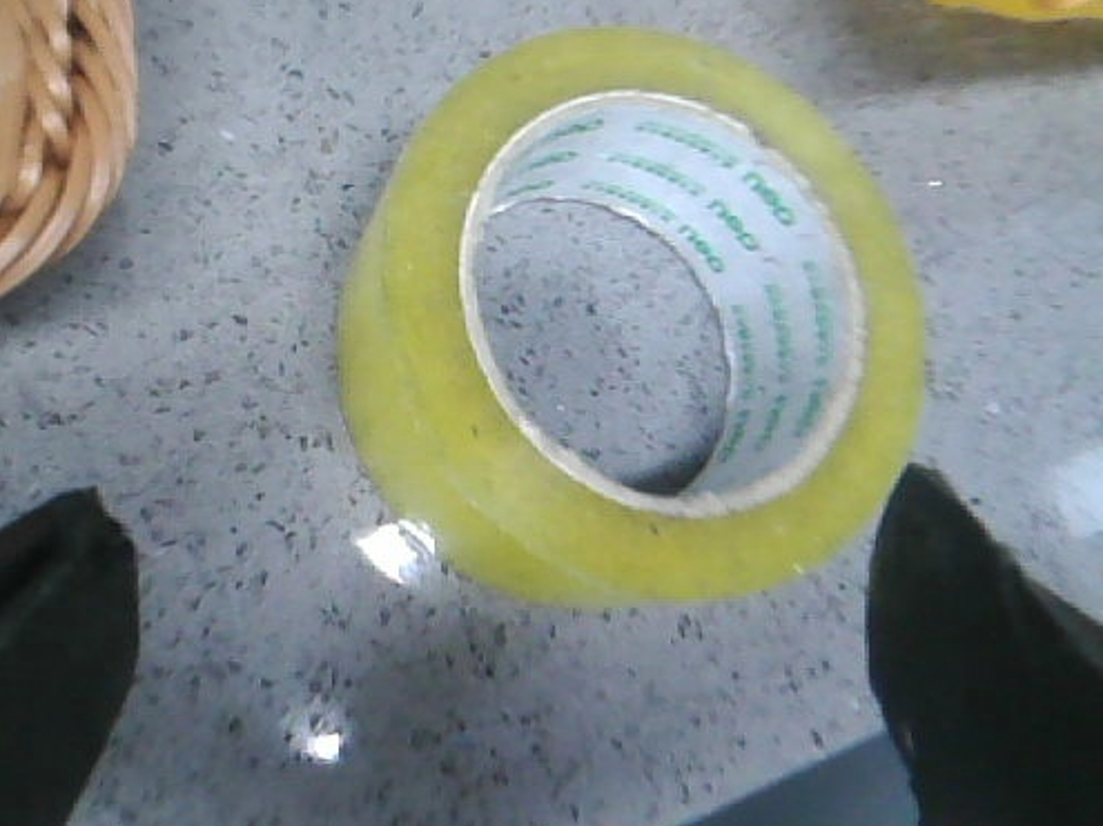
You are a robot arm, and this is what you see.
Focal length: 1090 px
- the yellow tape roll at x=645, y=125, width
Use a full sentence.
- Measured across, the yellow tape roll at x=645, y=125 comes to 11.5 centimetres.
